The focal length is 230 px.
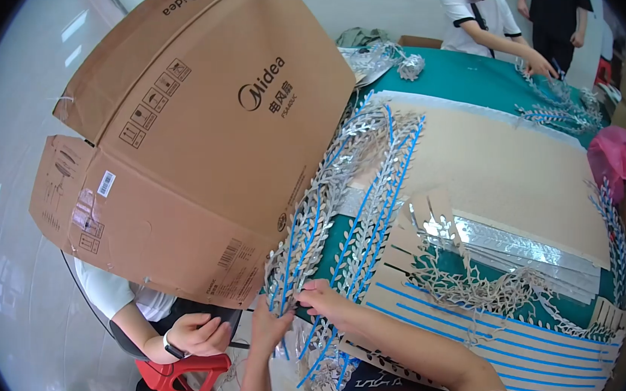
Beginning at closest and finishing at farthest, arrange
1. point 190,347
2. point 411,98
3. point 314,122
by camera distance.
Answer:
point 190,347 → point 314,122 → point 411,98

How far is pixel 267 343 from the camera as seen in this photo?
36.7 centimetres

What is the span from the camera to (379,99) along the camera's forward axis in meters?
0.720

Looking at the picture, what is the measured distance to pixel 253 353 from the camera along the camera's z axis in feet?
1.139

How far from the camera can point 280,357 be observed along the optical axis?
35.36 inches

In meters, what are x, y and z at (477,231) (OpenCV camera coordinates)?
(0.350, 0.072, 0.398)

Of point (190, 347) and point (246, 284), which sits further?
point (246, 284)

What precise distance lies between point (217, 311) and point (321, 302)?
0.546m

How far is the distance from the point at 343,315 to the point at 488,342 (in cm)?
30.6

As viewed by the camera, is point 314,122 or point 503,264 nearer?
point 503,264

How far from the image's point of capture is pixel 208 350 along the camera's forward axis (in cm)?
27.9

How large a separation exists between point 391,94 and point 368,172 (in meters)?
0.348

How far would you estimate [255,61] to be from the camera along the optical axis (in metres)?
0.404

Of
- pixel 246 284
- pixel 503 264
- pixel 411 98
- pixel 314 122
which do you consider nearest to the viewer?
pixel 503 264

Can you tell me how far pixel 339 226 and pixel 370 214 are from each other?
7.9cm

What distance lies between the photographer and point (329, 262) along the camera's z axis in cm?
51.1

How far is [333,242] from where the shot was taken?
53.2 cm

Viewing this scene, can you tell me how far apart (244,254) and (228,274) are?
0.058 metres

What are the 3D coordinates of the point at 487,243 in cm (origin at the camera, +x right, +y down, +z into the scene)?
(36.3, 9.4, 37.3)

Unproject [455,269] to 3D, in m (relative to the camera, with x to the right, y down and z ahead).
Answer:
(0.298, 0.150, 0.399)

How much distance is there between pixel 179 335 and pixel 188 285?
0.119m

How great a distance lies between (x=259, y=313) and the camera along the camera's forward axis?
0.411 metres
